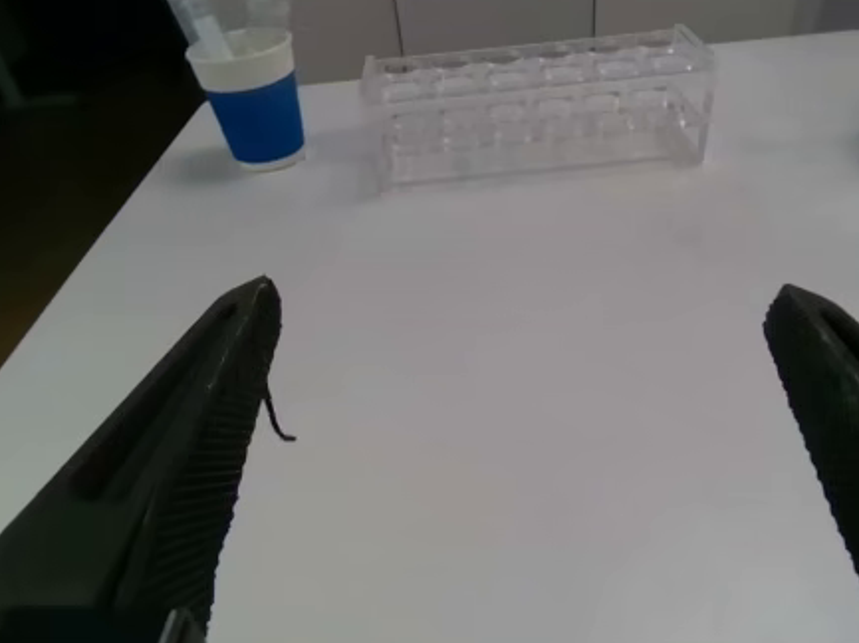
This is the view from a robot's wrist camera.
Width-wise, the blue-banded paper cup at (246, 82) comes in at 6.2 centimeters.
The length of the blue-banded paper cup at (246, 82) is about 10.1 centimeters.
